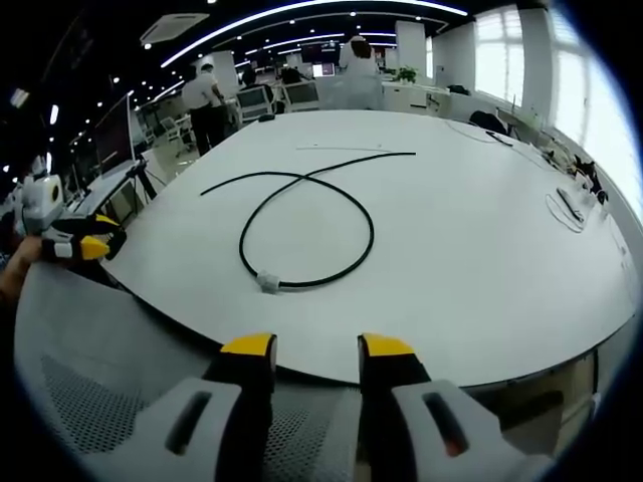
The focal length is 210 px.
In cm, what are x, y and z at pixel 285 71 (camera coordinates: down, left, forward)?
(-195.6, 41.1, 180.3)

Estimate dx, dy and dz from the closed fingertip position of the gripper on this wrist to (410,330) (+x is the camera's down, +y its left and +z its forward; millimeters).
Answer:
(39, -98, 88)

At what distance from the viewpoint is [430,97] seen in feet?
12.840

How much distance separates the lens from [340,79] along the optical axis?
1.124 m

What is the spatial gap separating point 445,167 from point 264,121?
956 mm

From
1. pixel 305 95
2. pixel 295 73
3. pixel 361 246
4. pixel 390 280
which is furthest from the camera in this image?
pixel 305 95

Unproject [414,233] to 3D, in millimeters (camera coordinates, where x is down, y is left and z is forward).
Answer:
(-16, -148, 316)

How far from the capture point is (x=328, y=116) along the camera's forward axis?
0.889 m

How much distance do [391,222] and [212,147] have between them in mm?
3174

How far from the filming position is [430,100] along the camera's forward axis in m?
3.853

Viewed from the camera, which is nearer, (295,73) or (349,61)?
(349,61)

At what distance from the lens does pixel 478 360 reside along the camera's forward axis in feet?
0.547

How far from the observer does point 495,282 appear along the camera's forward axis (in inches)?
9.07

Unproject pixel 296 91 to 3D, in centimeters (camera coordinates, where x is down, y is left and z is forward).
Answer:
(-176.4, 29.1, 199.8)

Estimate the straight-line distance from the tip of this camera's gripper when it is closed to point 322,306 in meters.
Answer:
0.126

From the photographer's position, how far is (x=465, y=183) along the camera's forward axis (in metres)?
0.407

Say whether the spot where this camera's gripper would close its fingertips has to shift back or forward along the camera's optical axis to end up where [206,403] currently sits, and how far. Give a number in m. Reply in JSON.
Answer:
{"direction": "back", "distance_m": 0.076}

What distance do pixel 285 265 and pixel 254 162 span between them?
1.378 feet

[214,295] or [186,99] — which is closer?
[214,295]

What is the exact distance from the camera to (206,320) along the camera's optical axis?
245 mm

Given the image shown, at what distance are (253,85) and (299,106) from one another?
766 mm

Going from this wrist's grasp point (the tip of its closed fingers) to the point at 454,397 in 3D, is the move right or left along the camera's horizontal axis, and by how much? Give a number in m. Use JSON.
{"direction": "right", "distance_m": 0.041}

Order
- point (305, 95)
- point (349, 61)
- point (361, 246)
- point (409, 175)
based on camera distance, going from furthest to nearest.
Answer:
point (305, 95) > point (349, 61) > point (409, 175) > point (361, 246)

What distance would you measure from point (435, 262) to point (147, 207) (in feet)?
2.597

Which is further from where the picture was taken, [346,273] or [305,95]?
[305,95]

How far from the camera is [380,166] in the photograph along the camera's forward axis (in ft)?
1.573

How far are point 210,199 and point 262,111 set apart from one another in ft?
8.738
